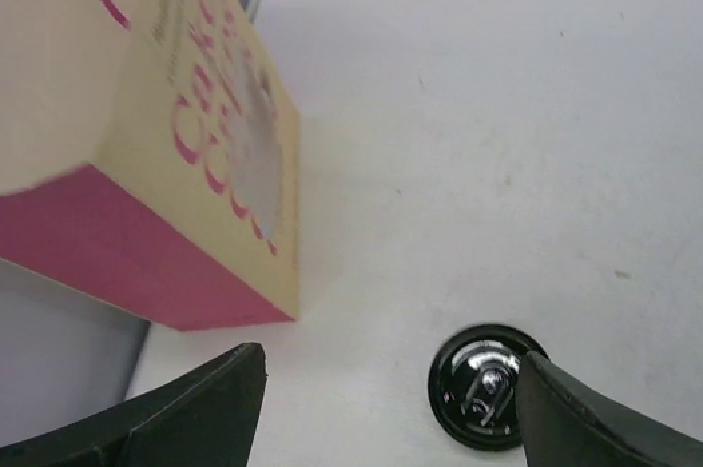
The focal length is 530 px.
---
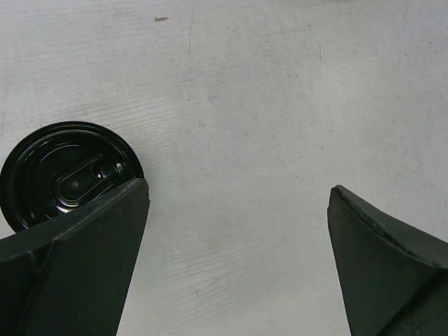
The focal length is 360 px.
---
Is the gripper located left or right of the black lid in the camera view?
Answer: right
